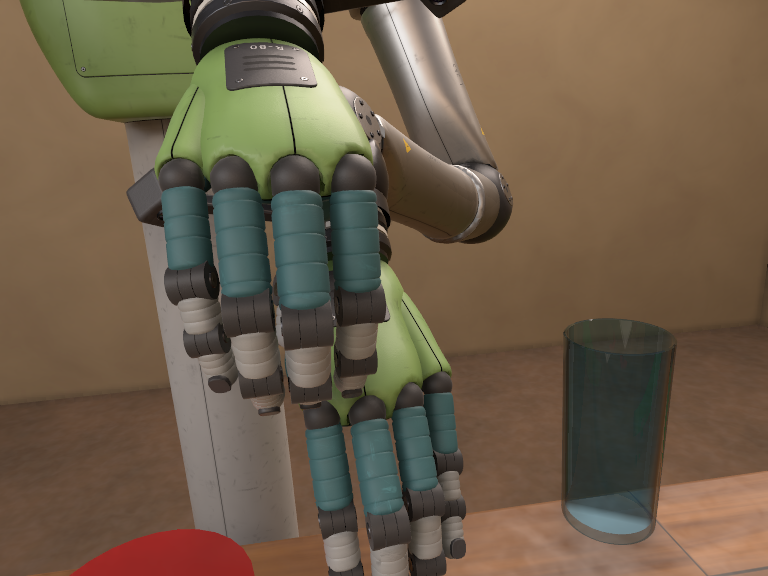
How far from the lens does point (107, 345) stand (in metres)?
2.287

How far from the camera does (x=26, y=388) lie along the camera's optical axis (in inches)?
90.03

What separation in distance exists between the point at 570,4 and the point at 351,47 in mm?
910

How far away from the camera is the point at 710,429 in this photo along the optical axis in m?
1.807

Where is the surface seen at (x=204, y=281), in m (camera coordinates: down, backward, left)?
(-0.002, -0.178, 0.059)

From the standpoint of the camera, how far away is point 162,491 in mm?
1645

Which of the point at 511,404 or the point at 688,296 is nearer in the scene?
the point at 511,404

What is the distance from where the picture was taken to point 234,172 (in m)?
0.177

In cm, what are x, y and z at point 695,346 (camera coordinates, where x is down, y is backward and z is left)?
(26.9, -248.1, -143.0)

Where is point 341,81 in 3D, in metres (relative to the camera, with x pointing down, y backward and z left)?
(-0.820, -2.146, 0.169)

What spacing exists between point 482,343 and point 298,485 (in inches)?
46.88

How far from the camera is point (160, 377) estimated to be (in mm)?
2354

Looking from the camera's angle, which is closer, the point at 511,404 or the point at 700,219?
the point at 511,404

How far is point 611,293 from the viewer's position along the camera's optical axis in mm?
2547

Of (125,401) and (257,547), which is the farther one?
(125,401)

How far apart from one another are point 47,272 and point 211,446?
6.124ft

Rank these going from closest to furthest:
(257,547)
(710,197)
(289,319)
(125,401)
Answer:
1. (289,319)
2. (257,547)
3. (125,401)
4. (710,197)

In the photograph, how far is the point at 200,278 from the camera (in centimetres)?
17.8

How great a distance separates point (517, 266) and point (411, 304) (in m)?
2.236

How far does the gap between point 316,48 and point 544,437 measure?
5.833 ft

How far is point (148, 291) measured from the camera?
2253 mm

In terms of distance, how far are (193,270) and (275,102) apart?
2.64 inches

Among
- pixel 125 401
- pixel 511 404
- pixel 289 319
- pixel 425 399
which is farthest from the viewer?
pixel 125 401
